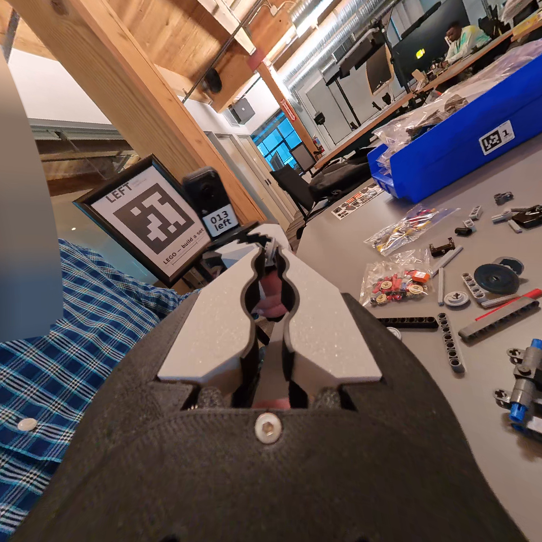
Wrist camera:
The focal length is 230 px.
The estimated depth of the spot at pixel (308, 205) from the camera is 1.166 metres.
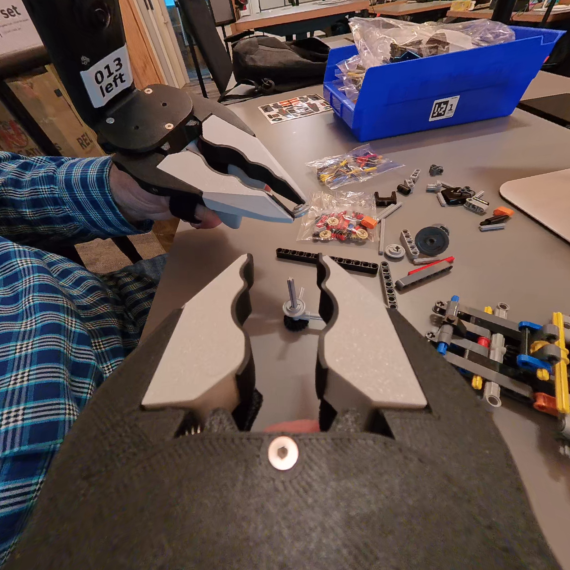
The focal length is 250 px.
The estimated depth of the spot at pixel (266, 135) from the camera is 0.504 metres.
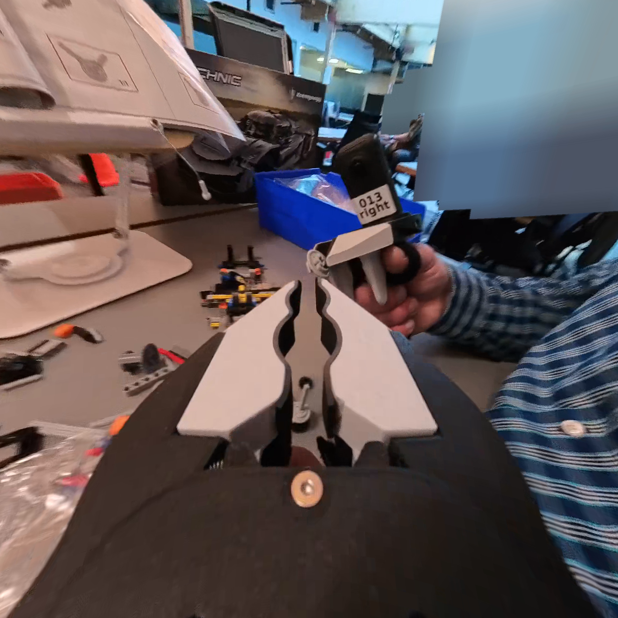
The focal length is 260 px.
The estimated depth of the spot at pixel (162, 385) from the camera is 0.075 metres.
